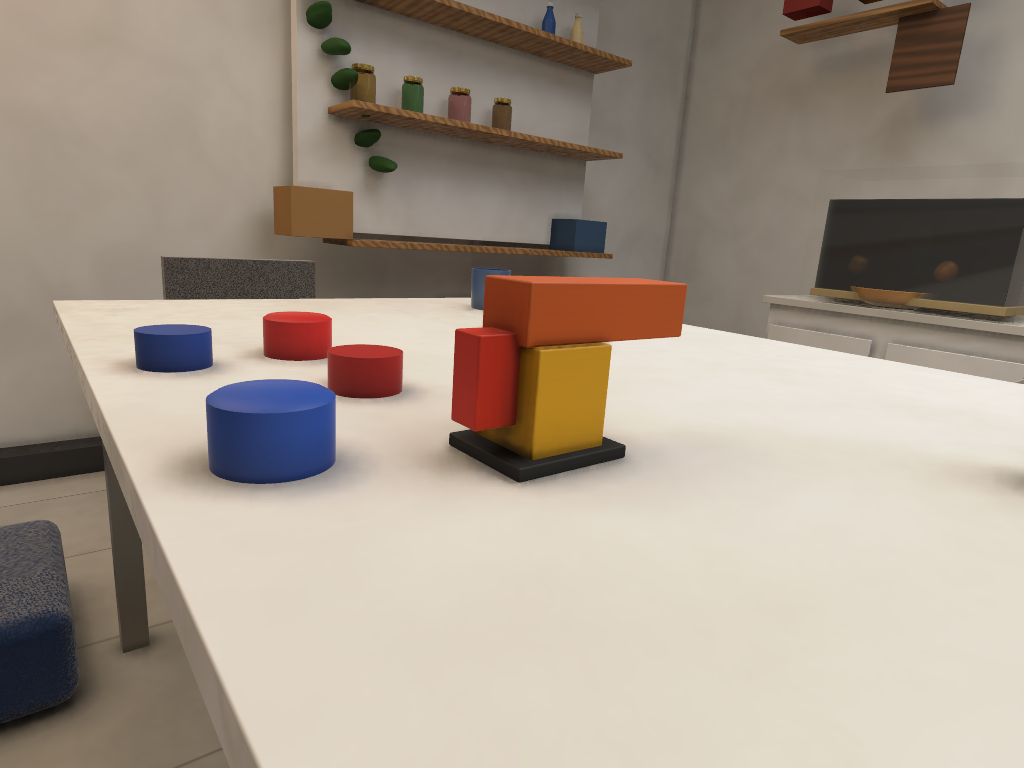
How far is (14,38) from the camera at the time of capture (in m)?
1.944

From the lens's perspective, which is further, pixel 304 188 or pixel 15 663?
pixel 304 188

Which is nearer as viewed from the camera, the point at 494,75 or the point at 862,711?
the point at 862,711

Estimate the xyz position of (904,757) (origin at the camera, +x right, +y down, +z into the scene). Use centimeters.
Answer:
(14.8, 14.1, 23.4)

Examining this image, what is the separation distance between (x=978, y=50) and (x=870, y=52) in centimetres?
46.5

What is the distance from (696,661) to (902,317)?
2448 mm

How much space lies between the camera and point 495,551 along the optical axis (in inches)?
14.44

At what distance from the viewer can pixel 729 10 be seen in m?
3.588

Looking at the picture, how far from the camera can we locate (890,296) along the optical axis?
2.357 meters

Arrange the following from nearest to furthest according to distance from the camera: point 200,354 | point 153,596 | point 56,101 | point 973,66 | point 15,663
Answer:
point 200,354
point 15,663
point 153,596
point 56,101
point 973,66

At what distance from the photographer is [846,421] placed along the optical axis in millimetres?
717

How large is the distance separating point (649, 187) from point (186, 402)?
3.657 meters

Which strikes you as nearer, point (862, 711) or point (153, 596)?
point (862, 711)

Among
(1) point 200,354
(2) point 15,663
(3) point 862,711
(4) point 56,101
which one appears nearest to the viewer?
(3) point 862,711

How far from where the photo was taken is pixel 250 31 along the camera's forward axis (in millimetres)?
2336

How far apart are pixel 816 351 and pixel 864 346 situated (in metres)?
1.381

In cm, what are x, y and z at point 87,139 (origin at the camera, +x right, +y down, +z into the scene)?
(-144.2, -83.1, 210.9)

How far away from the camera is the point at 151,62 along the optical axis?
7.123 feet

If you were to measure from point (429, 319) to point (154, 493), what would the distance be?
37.11 inches

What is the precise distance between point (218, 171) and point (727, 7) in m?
2.998

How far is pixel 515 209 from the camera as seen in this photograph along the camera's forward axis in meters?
3.106

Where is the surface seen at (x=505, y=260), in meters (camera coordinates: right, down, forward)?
(-0.035, -0.656, 3.298)

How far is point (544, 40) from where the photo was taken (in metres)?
2.747
